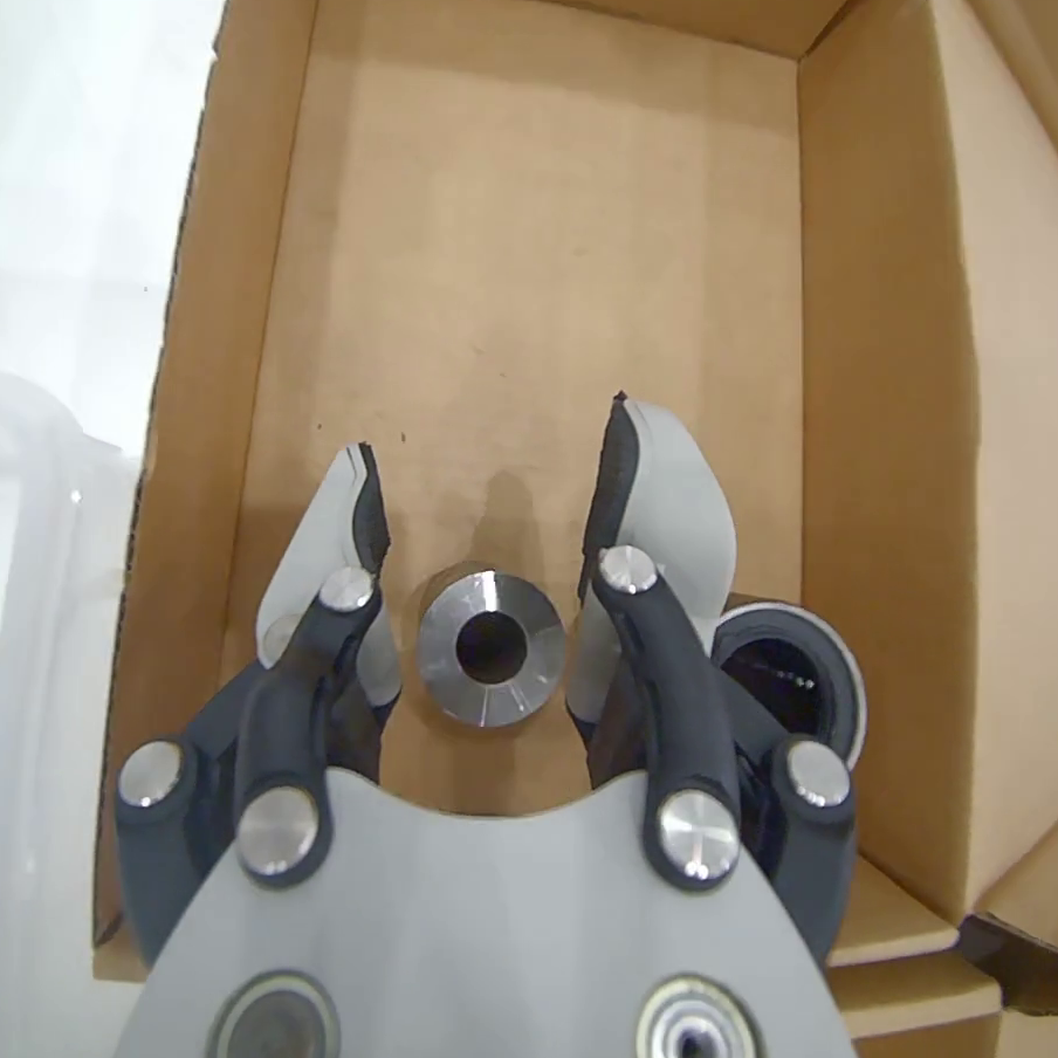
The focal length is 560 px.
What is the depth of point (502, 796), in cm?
18.4
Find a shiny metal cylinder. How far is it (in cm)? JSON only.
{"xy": [489, 657], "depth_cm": 14.6}
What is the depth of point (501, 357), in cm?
20.3
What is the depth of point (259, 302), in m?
0.182
